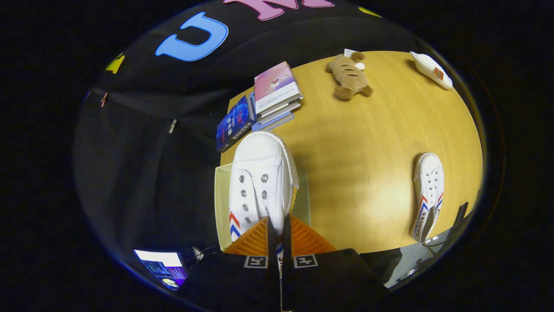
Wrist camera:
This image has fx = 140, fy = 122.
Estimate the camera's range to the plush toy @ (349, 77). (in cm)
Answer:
31.3 centimetres.
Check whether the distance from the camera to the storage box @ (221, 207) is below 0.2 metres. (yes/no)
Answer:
No.
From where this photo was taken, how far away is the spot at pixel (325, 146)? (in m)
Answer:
0.389 metres.
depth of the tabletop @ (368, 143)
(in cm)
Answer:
32.1 centimetres.
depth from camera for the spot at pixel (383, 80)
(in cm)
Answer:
30.3 centimetres.
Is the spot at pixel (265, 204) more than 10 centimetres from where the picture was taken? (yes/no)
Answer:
Yes.
